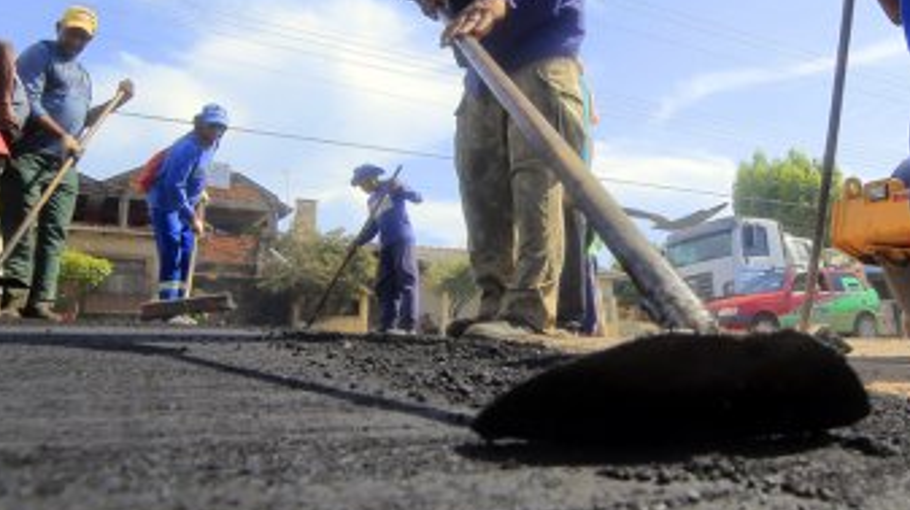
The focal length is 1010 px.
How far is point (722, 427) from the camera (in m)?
1.513
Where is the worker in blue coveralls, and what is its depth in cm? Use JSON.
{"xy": [517, 20], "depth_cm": 302.8}
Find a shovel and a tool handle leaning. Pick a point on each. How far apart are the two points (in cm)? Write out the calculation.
Shovel: at (671, 362), depth ~ 145.0 cm
Tool handle leaning: at (833, 120), depth ~ 315.6 cm
Difference in the image plane ~ 90.4 cm
Depth difference = 315.6 - 145.0 = 170.6 cm
Distance = sqrt(difference in the image plane**2 + depth difference**2) = sqrt(90.4**2 + 170.6**2) = 193.1 cm
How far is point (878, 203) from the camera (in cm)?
434.8
